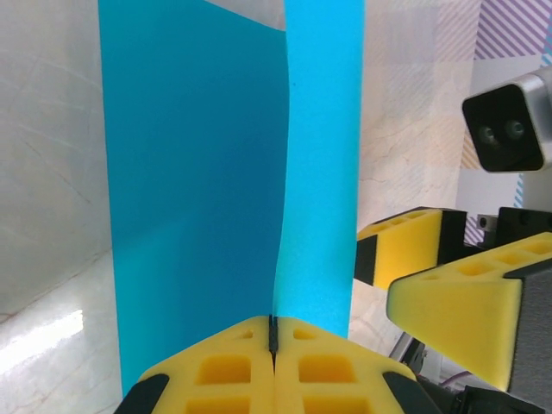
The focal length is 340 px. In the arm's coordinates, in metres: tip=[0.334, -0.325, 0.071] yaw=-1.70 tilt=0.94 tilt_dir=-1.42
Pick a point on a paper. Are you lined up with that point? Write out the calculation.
Paper: pixel (194, 172)
Going straight down, the gripper lands at: (162, 287)
Gap right in the image ≈ 0.017 m
Gap up in the image ≈ 0.040 m
Image right, in the arm's axes = (cos(yaw), sin(yaw)) = (cos(-1.70), sin(-1.70)) = (-0.129, -0.992)
Image up, in the arm's axes = (-sin(yaw), cos(yaw)) = (0.992, -0.129)
Move = gap right × image right + gap up × image up = 0.017 × (-0.129, -0.992) + 0.040 × (0.992, -0.129) = (0.037, -0.022) m
Target = tip + move = (0.334, -0.325) + (0.037, -0.022) = (0.371, -0.347) m
Distance to move = √(0.037² + (-0.022)²) = 0.043 m
Lined up (within 0.02 m)? 0.043 ≥ 0.02, so no
